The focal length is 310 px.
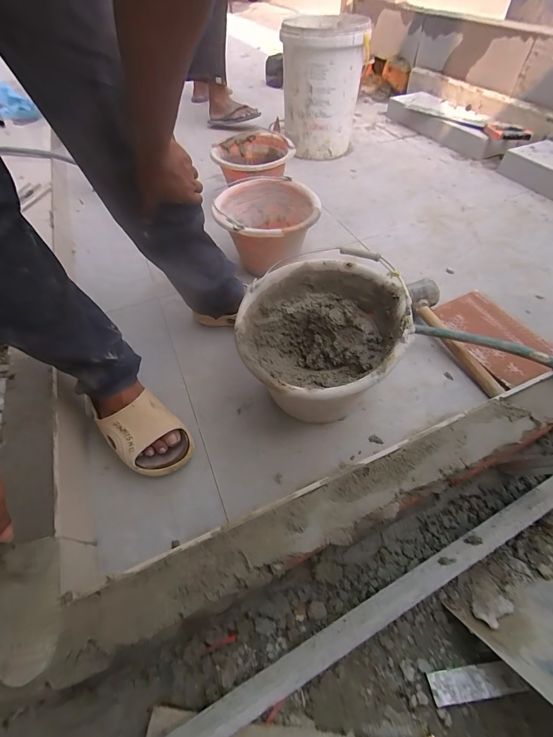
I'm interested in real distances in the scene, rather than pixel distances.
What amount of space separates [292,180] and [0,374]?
0.852 meters

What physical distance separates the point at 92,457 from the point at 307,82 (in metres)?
1.294

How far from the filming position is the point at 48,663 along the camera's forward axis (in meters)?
0.334

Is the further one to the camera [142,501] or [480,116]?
[480,116]

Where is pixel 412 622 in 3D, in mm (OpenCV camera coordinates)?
(202, 379, 462)

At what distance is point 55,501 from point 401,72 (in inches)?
84.84

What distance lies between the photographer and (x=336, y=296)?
59.6 cm

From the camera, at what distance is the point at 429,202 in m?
1.030

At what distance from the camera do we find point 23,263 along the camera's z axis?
392 mm

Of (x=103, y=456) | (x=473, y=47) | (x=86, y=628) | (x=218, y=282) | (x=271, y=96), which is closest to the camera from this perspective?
(x=86, y=628)

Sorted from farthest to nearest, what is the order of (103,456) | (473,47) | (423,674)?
(473,47) > (103,456) > (423,674)

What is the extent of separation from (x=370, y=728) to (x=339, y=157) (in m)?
1.555

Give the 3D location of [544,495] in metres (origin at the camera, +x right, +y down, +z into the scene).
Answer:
(0.444, 0.210, 0.513)

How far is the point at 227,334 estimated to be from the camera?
0.705 metres

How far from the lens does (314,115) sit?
1111 millimetres

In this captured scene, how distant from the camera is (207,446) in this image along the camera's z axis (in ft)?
1.843

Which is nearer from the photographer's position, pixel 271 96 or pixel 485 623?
pixel 485 623

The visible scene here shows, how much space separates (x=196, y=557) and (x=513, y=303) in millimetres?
871

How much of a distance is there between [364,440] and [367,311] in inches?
9.28

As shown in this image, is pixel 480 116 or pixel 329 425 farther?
pixel 480 116

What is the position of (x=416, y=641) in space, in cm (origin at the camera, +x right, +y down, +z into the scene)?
(20.3, 39.7, 45.0)

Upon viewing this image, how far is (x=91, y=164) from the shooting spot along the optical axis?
480mm

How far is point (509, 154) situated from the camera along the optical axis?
3.597 ft
